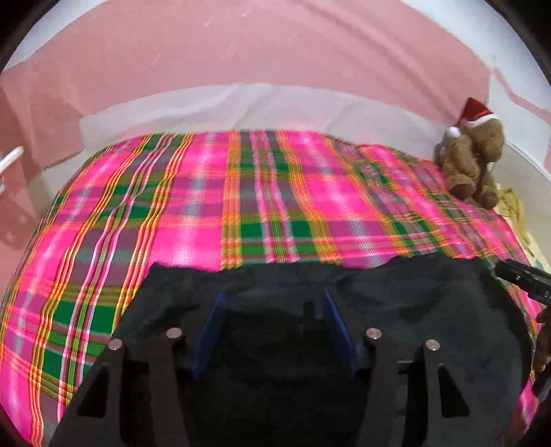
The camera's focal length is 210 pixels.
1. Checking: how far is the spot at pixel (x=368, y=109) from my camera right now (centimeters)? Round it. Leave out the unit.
56
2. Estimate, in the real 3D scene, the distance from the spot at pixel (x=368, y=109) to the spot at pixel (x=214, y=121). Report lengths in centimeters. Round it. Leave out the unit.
50
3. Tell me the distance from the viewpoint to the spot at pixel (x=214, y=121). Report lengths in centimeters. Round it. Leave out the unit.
56
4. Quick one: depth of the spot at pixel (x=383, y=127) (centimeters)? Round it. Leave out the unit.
61
